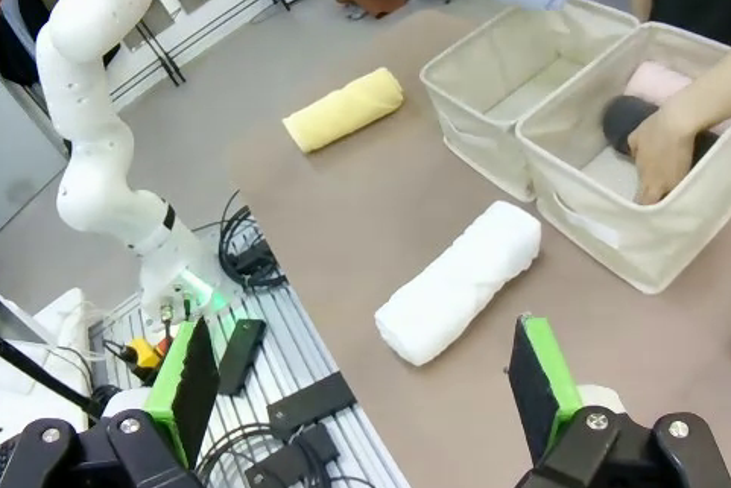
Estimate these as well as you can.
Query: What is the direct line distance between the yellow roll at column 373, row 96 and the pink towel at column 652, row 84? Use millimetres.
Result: 479
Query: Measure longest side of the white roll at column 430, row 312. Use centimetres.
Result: 22.1
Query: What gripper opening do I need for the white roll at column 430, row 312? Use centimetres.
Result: 8.0
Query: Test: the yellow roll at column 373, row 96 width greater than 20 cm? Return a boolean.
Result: False
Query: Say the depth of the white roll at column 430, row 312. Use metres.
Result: 0.593
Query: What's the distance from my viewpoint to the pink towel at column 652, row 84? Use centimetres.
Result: 66.7
